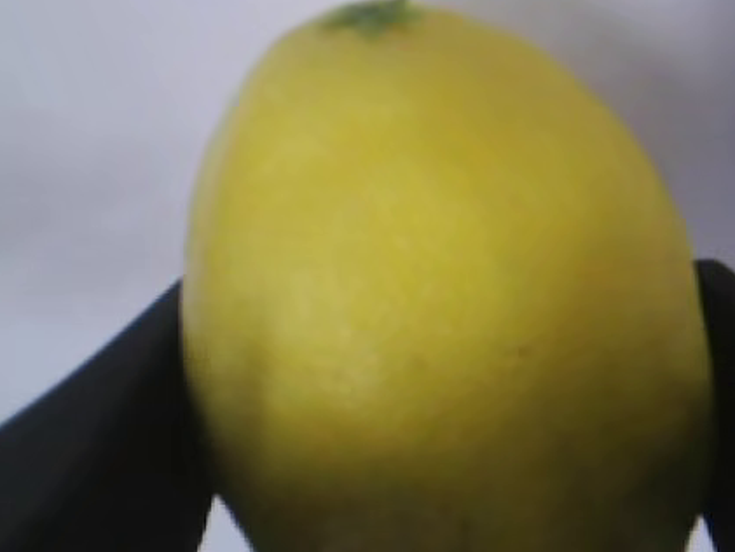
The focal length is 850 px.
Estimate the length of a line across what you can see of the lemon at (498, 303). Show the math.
Real size ≈ 5.8 cm
Edge pixels: (182, 303), (697, 303)
Size in pixels = 697 − 182 = 515 px
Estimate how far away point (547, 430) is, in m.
0.08
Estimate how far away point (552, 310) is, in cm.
8.4
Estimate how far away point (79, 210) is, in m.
0.15
